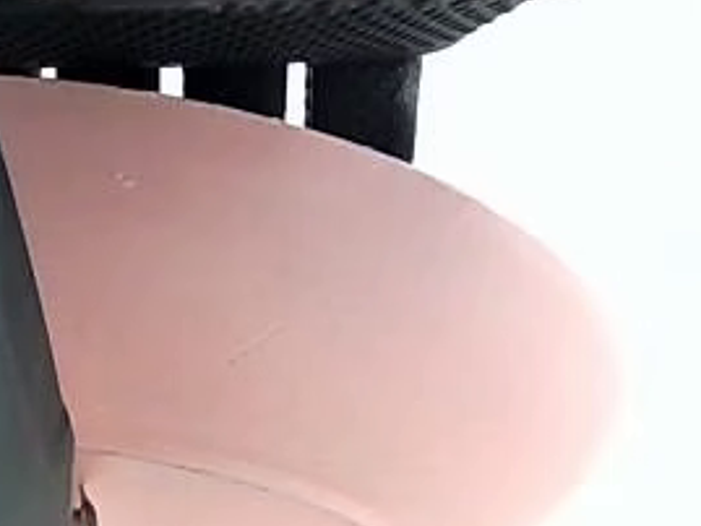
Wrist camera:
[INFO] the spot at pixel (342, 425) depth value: 0.09 m
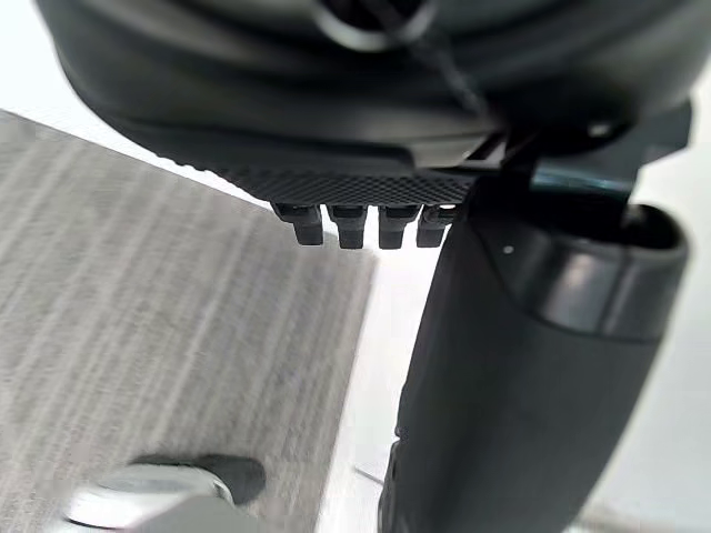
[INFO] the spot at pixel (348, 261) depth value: 0.71 m
